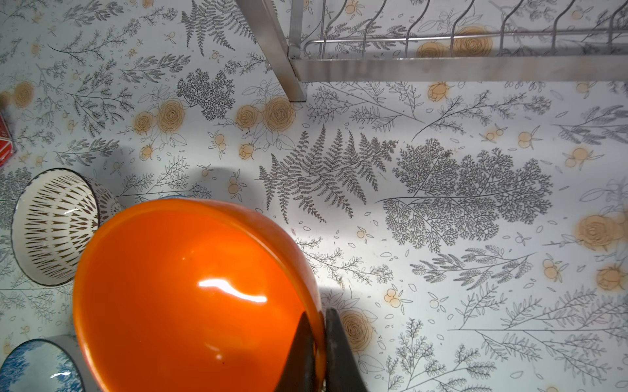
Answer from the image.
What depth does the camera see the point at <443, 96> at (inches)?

9.1 in.

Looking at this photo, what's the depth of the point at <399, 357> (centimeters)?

21.9 cm.

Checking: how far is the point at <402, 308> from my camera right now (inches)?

8.7 in.

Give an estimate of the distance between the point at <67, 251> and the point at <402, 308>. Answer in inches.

14.9 in.

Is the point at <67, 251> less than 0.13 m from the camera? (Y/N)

N.

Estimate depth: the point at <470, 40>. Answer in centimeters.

23.1 cm.

